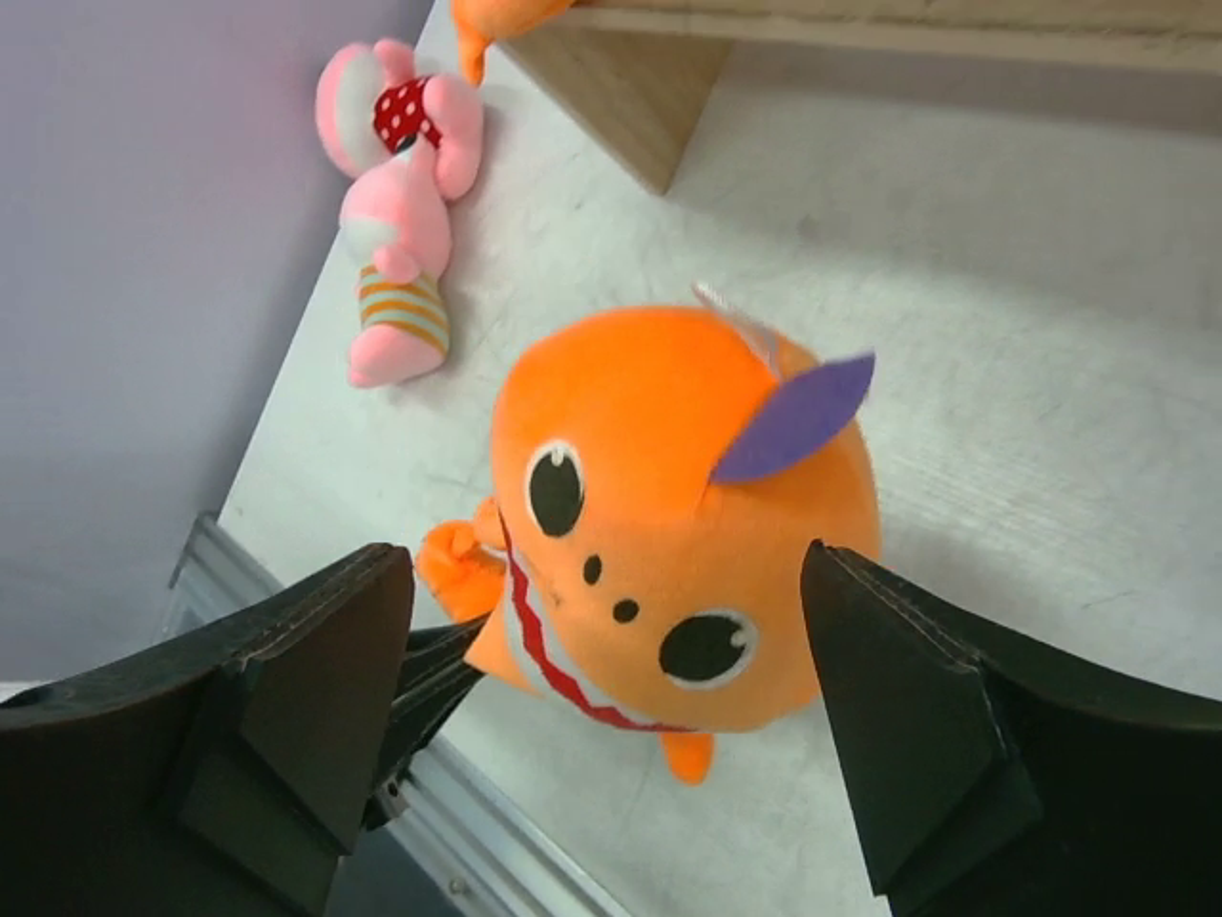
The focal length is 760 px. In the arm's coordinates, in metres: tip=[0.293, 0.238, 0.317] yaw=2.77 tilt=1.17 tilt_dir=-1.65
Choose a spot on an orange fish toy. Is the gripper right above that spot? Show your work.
Orange fish toy: at (676, 447)
Spot straight below the gripper: (641, 556)
Gap right in the image: about 0.010 m
Gap up in the image: about 0.023 m
Image right, in the arm's axes = (cos(yaw), sin(yaw)) = (cos(2.77), sin(2.77)) = (-0.932, 0.363)
Image up, in the arm's axes = (-sin(yaw), cos(yaw)) = (-0.363, -0.932)
Move = gap right * image right + gap up * image up = 0.010 * (-0.932, 0.363) + 0.023 * (-0.363, -0.932) = (-0.018, -0.018) m
New position = tip + move = (0.293, 0.238) + (-0.018, -0.018) = (0.275, 0.220) m
Length of the move = sqrt((-0.018)^2 + (-0.018)^2) = 0.025 m
Lined up (within 0.02 m)? 0.025 >= 0.02, so no
